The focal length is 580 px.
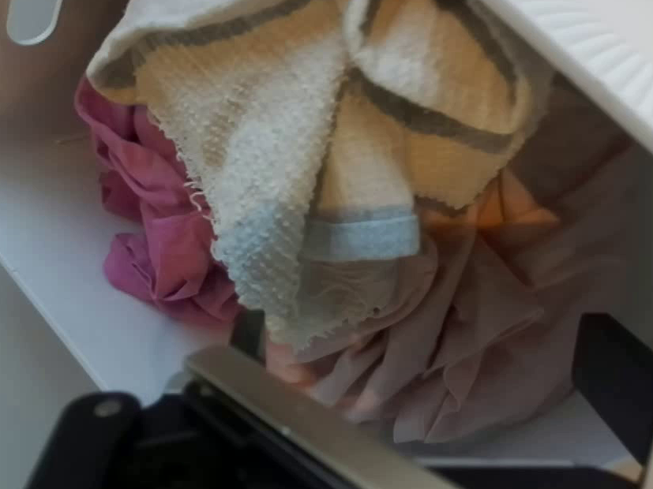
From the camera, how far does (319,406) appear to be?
0.098 meters

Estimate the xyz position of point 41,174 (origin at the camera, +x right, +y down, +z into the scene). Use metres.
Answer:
(-0.200, -0.049, 0.402)

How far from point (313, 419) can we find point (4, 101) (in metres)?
0.376

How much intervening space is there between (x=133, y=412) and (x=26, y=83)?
350mm

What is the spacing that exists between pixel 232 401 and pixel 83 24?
0.342 m

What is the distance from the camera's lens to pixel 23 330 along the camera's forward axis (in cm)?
50.2

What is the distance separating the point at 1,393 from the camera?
0.498m

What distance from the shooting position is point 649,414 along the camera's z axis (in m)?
0.128

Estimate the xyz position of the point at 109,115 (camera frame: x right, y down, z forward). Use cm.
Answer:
(-12.3, -7.3, 32.7)

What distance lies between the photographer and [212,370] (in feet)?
0.365

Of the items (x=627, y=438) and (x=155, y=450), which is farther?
(x=627, y=438)

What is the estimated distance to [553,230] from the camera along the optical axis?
0.966 feet

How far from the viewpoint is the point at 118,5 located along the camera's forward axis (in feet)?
1.213

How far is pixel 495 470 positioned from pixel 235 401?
45mm

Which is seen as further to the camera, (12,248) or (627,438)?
(12,248)

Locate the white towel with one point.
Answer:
[262, 130]

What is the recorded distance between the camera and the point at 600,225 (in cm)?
29.1
